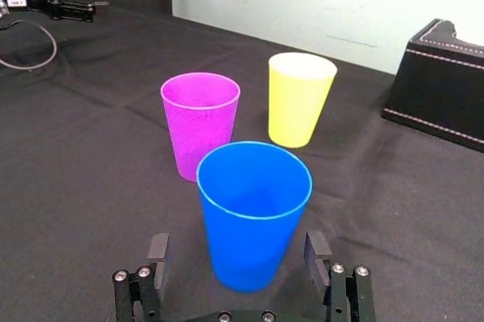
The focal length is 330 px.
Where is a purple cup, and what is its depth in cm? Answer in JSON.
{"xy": [199, 100], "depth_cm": 30.5}
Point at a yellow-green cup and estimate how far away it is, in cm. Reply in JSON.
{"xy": [294, 125], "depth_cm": 32.4}
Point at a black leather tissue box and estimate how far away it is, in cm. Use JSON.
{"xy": [436, 98], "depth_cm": 35.3}
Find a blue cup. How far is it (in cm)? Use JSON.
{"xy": [255, 185], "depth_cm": 22.5}
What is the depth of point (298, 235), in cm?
25.3
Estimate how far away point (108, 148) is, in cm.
33.6
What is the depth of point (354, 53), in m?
0.786
